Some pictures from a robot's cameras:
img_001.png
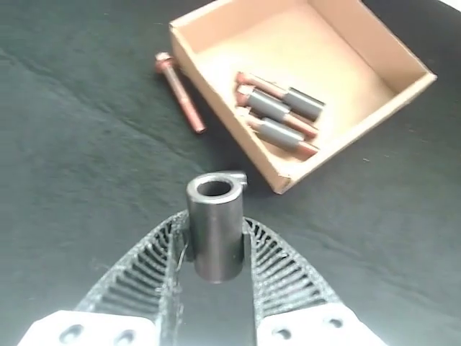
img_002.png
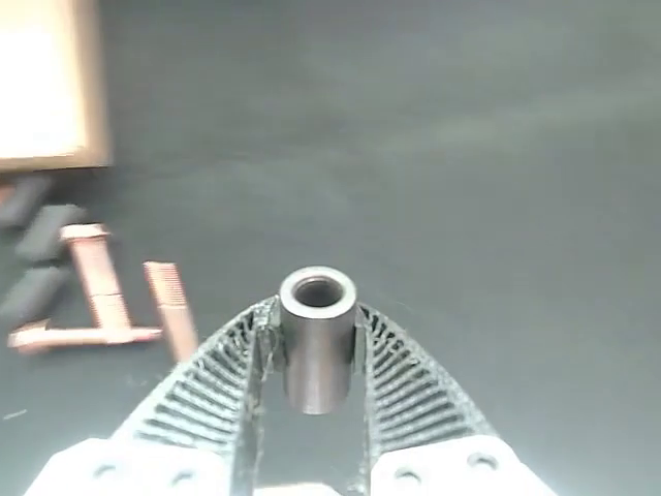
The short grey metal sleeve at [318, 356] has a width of 0.02 meters.
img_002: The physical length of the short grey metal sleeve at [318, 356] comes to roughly 0.04 meters.
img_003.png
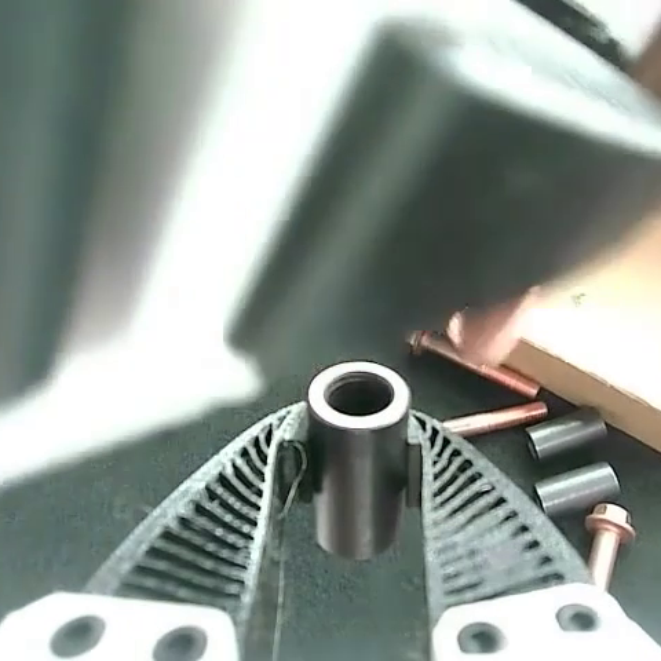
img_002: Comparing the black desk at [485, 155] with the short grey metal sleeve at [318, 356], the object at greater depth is the black desk.
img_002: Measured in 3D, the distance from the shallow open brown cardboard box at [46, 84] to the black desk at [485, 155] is 0.29 meters.
